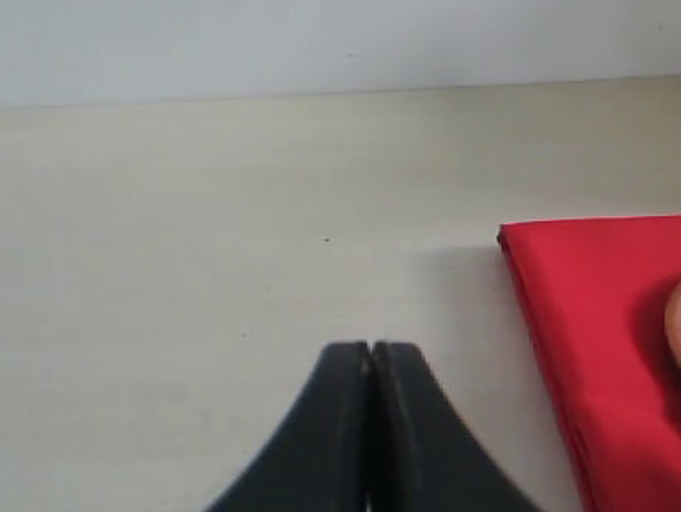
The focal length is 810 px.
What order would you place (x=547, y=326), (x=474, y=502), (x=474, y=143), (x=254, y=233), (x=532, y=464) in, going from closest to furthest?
(x=474, y=502), (x=532, y=464), (x=547, y=326), (x=254, y=233), (x=474, y=143)

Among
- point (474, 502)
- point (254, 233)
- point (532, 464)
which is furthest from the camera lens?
point (254, 233)

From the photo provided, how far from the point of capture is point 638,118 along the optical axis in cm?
60.6

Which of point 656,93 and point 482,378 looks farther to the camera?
point 656,93

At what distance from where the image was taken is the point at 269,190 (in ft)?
1.79

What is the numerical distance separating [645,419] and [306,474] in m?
0.28

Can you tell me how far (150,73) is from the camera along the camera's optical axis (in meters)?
0.66

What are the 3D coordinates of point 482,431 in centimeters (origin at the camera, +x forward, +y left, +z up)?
(36.0, -6.1, -7.5)

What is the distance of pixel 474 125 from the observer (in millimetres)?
614

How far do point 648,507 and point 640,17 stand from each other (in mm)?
454

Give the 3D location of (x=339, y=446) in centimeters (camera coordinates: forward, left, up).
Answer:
(8.9, 0.0, -2.0)

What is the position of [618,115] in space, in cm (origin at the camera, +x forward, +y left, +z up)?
(61.3, -21.3, 10.7)

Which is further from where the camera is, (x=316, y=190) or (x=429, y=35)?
(x=429, y=35)

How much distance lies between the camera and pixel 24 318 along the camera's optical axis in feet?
1.48

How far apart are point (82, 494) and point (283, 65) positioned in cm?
40.1

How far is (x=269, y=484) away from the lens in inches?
3.18

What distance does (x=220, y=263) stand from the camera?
48.0 cm

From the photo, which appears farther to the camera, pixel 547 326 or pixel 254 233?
pixel 254 233

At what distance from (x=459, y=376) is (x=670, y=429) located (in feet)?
0.32

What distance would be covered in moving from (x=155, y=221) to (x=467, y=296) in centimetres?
20.8

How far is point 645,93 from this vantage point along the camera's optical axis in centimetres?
64.1

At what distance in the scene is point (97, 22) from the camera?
637 millimetres

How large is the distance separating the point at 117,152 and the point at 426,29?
258 millimetres
